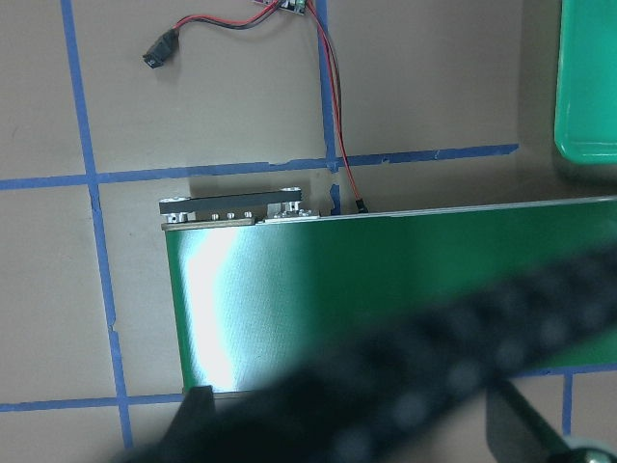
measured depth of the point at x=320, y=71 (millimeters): 429
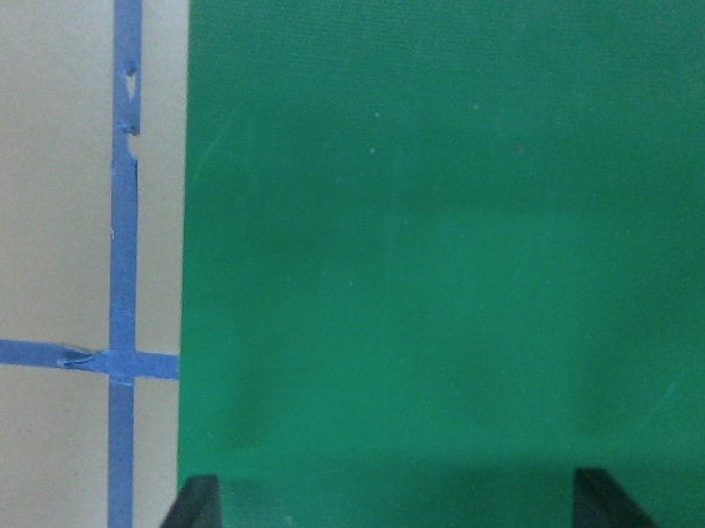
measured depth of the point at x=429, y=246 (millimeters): 147
